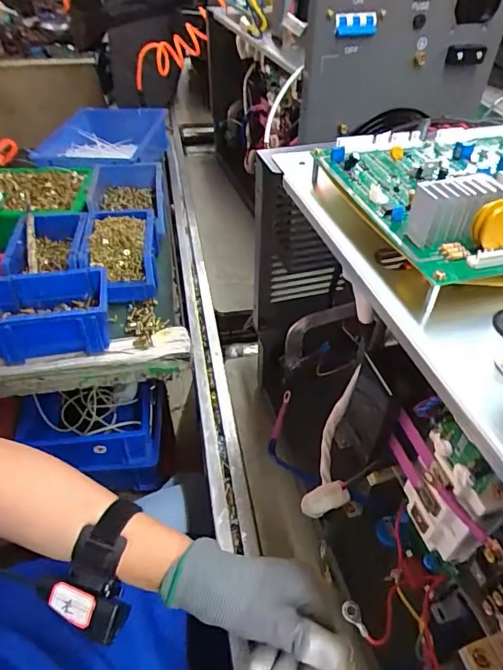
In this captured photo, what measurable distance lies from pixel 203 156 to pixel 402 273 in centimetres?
98.1

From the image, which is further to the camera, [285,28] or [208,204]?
[208,204]

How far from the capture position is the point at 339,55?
58.3cm

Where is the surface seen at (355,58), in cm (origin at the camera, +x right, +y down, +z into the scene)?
(13.2, -35.2, 59.4)

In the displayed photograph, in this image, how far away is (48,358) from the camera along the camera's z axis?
0.591 m

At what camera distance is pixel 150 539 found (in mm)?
355

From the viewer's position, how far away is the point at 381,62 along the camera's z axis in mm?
607

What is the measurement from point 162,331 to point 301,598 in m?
0.386

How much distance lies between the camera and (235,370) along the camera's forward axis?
62.6cm

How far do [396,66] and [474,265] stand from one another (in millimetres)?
496

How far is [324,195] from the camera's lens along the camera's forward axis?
36.3 cm

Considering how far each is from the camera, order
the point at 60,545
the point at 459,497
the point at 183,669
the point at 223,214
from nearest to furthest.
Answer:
the point at 459,497 → the point at 60,545 → the point at 183,669 → the point at 223,214

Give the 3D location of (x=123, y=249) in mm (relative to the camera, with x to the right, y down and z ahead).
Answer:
(-183, -123, 671)

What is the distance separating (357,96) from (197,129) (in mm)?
714

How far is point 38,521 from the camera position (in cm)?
35.9

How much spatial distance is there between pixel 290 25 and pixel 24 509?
2.204ft

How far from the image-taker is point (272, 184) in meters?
0.423

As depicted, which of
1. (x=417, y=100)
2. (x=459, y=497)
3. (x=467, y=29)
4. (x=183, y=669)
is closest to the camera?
(x=459, y=497)

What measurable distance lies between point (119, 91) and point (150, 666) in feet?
4.429

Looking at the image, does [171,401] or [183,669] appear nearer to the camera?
[183,669]

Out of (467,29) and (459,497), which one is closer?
(459,497)

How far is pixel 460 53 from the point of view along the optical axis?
0.600 metres

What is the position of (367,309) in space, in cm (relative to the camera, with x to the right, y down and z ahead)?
(9.1, -2.0, 36.6)
